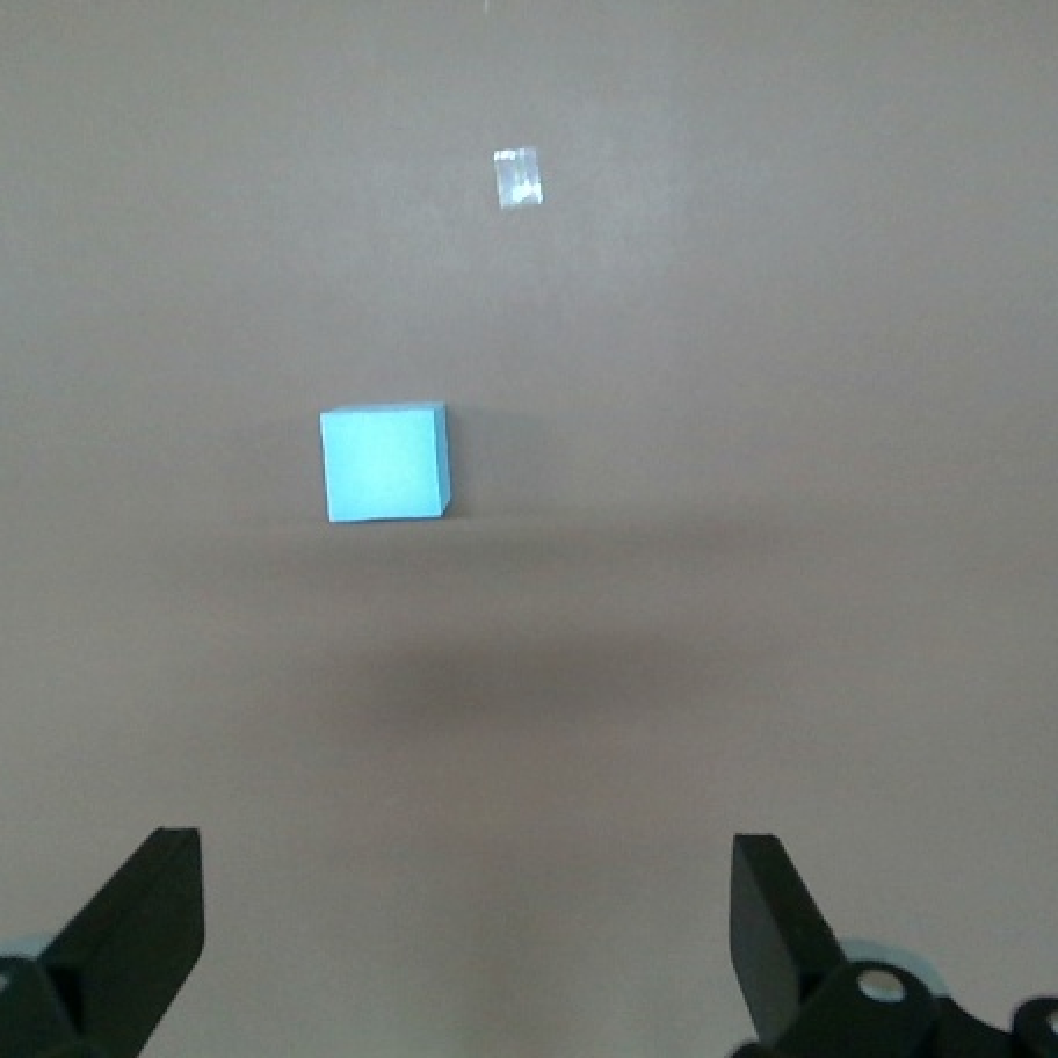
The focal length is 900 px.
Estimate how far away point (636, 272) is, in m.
0.540
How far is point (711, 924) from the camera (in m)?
0.610
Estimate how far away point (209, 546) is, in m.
0.573
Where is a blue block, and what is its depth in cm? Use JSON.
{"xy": [386, 462], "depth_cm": 51.1}
